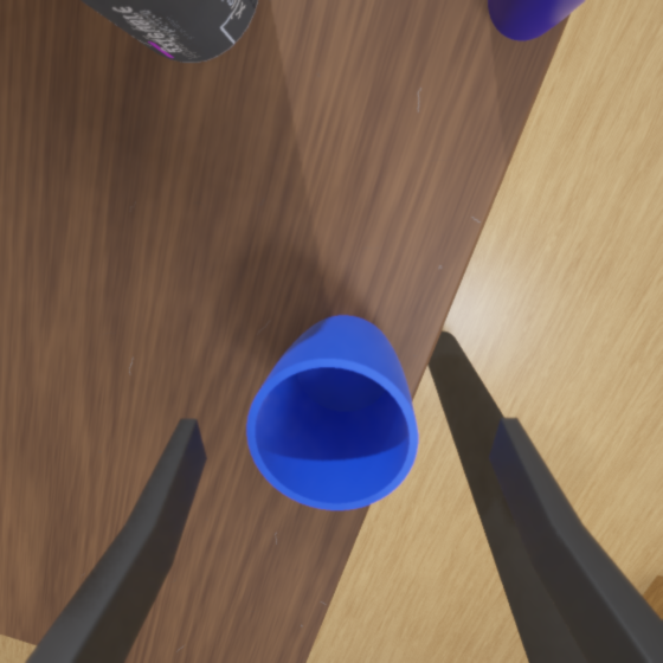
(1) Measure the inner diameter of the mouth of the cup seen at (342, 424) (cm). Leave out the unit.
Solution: 6
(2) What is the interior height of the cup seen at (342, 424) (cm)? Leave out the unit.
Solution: 7
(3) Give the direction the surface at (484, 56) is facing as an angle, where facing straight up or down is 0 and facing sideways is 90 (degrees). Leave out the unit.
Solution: 0
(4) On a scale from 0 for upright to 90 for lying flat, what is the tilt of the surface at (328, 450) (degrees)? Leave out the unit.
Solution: 3
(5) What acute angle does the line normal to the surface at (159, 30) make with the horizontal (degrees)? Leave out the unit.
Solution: 0
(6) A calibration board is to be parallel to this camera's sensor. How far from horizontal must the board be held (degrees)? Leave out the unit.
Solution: 18
